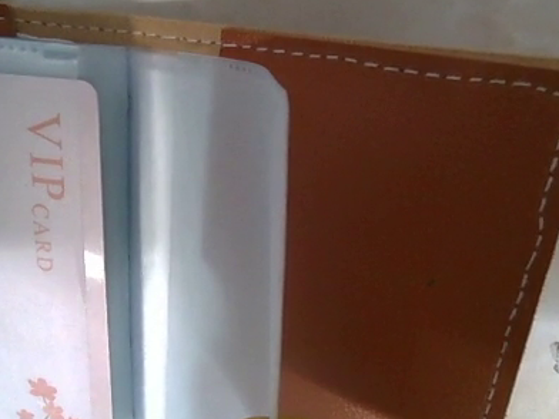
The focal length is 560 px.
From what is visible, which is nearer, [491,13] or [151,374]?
[491,13]

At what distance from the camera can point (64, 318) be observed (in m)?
0.111

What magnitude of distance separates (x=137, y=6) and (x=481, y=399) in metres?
0.106

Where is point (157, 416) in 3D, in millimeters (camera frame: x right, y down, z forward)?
(-28, 47, 124)

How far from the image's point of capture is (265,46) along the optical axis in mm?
101

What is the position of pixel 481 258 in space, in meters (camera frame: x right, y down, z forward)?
(0.039, 0.010, 0.109)

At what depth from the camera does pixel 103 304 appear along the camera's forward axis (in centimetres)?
10.9

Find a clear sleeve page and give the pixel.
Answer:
(206, 257)

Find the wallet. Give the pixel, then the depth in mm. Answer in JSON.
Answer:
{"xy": [414, 213], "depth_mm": 107}

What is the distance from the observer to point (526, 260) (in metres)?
0.108

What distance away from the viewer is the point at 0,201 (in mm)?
105

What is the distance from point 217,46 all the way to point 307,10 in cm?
1.7

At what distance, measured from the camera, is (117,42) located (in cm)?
10.5

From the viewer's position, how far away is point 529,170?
0.103 m

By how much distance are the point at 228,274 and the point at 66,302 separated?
33mm

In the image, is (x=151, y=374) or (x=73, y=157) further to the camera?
(x=151, y=374)

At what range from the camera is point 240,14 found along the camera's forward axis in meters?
0.104

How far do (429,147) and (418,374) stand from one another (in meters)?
0.049
